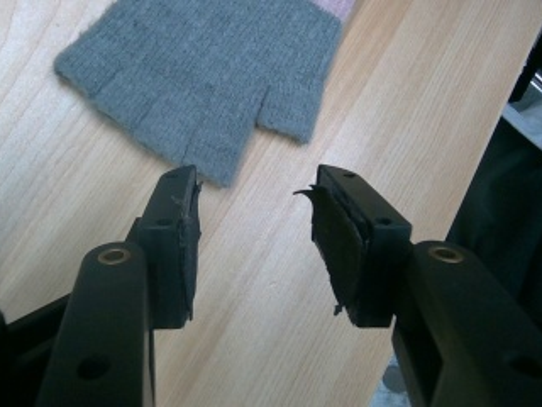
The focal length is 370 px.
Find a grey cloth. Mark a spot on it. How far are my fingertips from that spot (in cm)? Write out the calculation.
Where the fingertips would meet: at (248, 187), depth: about 10.8 cm
Grey cloth: at (195, 68), depth: about 17.6 cm
Forward = object depth - fingertip depth = 17.6 - 10.8 = 6.8 cm
Right of the fingertips: about -2.2 cm
Down from the fingertips: about -6.0 cm
Total distance = sqrt(forward^2 + right^2 + down^2) = sqrt(6.8^2 + (-2.2)^2 + (-6.0)^2) = 9.3 cm
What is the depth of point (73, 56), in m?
0.162
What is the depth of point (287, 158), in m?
0.183
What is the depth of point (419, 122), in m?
0.204
